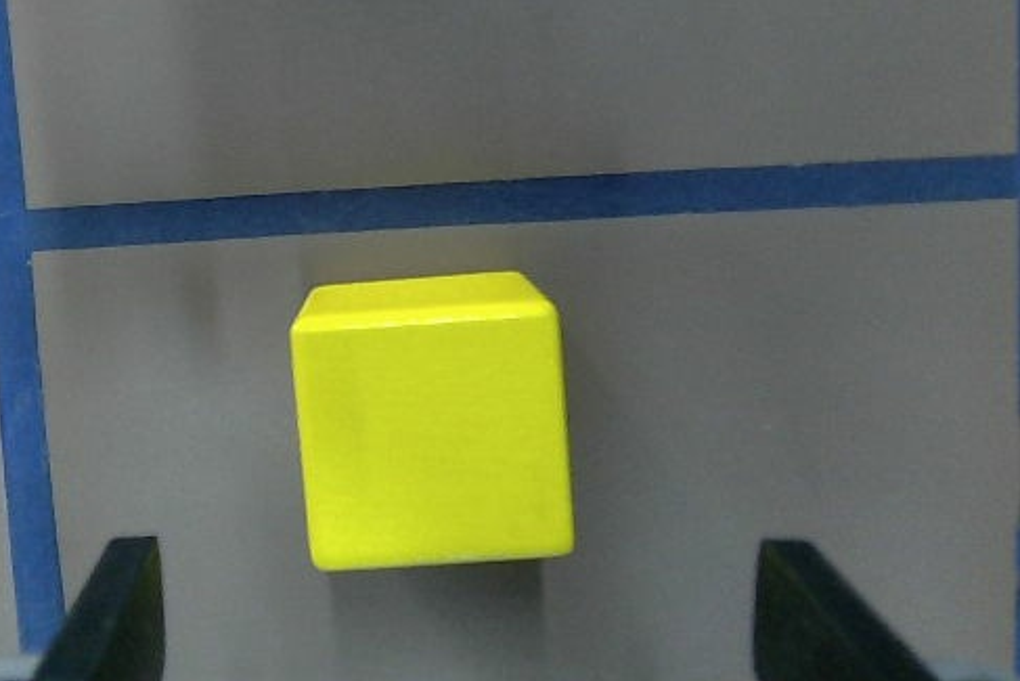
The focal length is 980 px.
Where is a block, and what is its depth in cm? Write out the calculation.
Location: (428, 378)
Edges: (300, 431), (565, 410)
Size in the image = √((565 - 300)² + (431 - 410)²) = 266 px
Physical size ≈ 5.1 cm
Depth = focal length × physical size / size in the image = 980 × 5.1 / 266 = 18.8 cm
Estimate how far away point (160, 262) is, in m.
0.235
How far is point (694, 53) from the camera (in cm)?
22.7
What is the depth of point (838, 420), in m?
0.237
